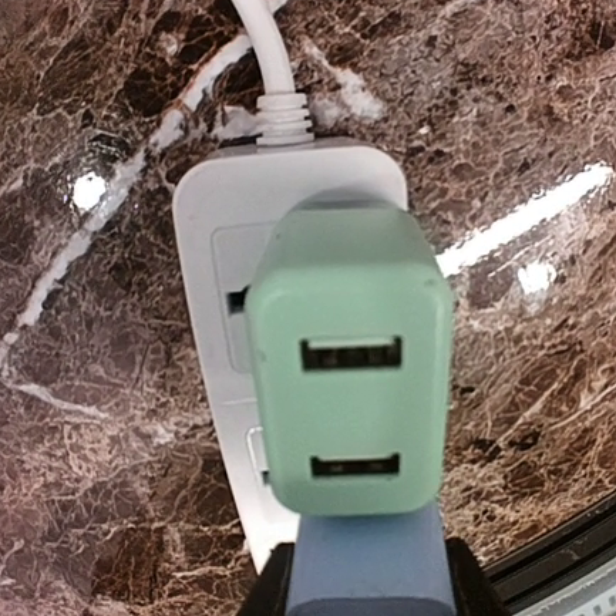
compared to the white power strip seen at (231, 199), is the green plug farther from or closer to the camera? closer
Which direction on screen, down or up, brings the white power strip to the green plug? down
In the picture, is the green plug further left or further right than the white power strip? right
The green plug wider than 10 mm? yes
